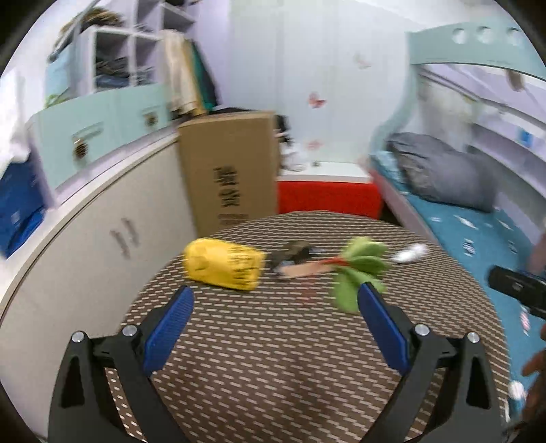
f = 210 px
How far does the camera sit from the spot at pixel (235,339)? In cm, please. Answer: Depth: 20.6cm.
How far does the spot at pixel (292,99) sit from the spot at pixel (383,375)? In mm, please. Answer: Best guess: 1597mm.
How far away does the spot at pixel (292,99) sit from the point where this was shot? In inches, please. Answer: I'd estimate 52.1in.
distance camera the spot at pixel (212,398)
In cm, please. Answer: I'd estimate 14.8cm.
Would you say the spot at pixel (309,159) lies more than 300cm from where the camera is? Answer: no
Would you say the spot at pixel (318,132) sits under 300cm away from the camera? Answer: yes
